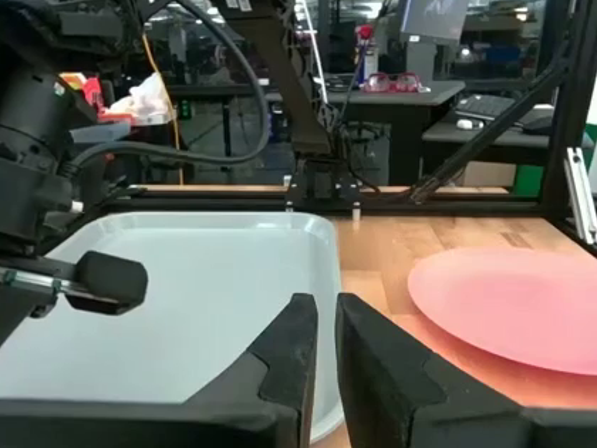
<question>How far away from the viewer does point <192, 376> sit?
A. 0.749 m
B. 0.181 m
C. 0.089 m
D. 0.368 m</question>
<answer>D. 0.368 m</answer>
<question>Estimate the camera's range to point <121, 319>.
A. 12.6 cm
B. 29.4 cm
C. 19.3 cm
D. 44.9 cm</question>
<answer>D. 44.9 cm</answer>
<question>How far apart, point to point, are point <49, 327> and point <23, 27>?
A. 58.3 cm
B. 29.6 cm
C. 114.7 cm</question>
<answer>B. 29.6 cm</answer>
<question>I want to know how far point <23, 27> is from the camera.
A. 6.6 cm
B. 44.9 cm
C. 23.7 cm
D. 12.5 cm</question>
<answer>C. 23.7 cm</answer>
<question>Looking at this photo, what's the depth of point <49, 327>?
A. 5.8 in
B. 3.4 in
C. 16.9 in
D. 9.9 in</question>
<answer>C. 16.9 in</answer>
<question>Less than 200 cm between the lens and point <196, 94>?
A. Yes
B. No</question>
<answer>B. No</answer>
